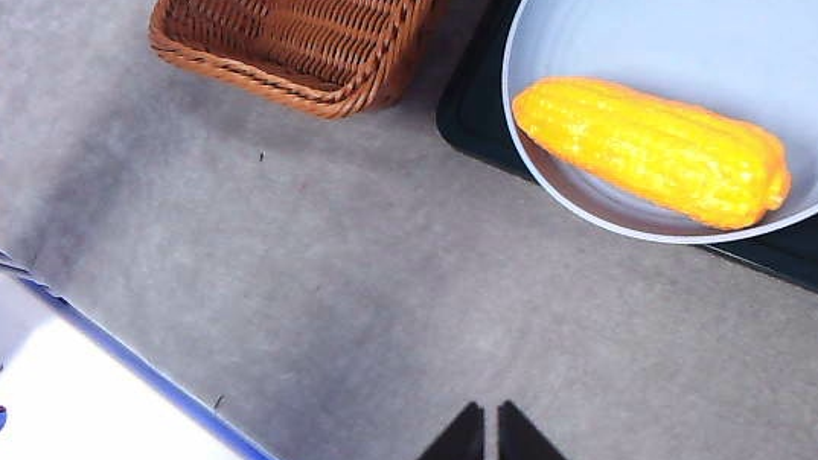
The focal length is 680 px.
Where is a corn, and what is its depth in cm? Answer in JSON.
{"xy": [713, 168], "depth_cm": 27.9}
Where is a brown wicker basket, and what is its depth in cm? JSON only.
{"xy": [311, 15], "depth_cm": 45.3}
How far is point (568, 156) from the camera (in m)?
0.324
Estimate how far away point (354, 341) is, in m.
0.384
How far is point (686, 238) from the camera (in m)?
0.297
